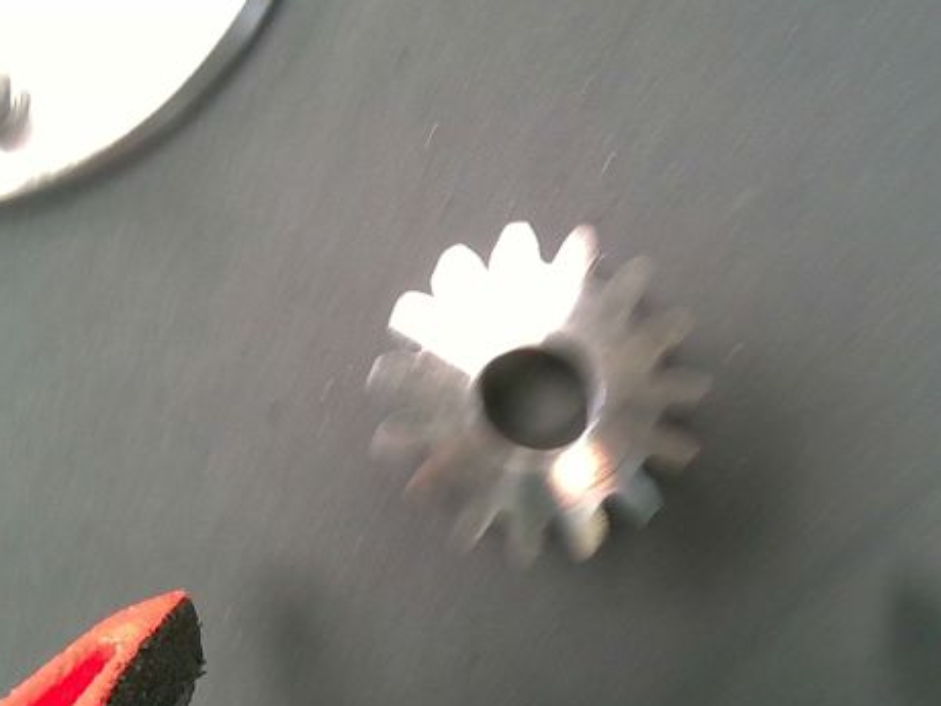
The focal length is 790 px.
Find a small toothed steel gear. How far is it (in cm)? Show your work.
Location: (500, 324)
Endpoints: (433, 274), (653, 511)
Span in the image = √((653 − 433)² + (511 − 274)²) = 323 px
True span ≈ 4.7 cm
Depth = focal length × true span / span in the image = 790 × 4.7 / 323 = 11.5 cm
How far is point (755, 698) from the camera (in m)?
0.126
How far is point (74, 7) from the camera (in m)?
0.113
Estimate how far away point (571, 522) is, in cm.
11.4
